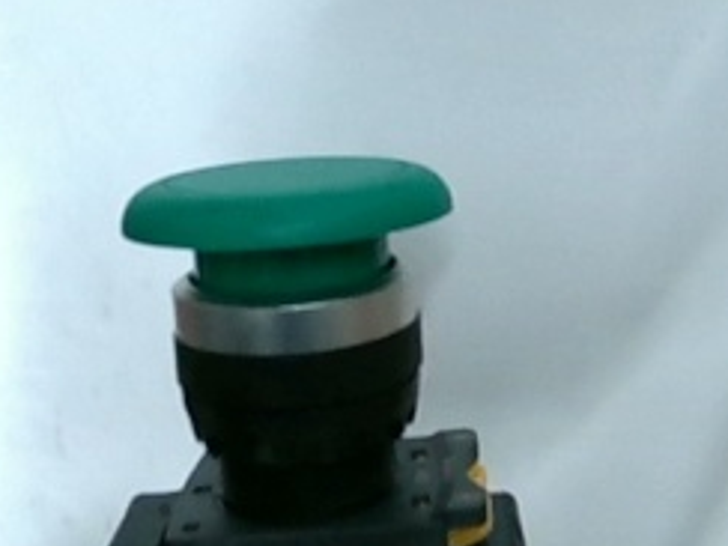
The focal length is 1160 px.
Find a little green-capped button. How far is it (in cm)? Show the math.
Position in the image: (281, 231)
Endpoints: (123, 231), (392, 231)
Span in pixels = 392 − 123 = 269 px
True span ≈ 3.2 cm
Depth = focal length × true span ÷ span in pixels = 1160 × 3.2 ÷ 269 = 13.8 cm
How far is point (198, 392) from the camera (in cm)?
13.5
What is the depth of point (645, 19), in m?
0.182
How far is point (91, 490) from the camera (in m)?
0.195
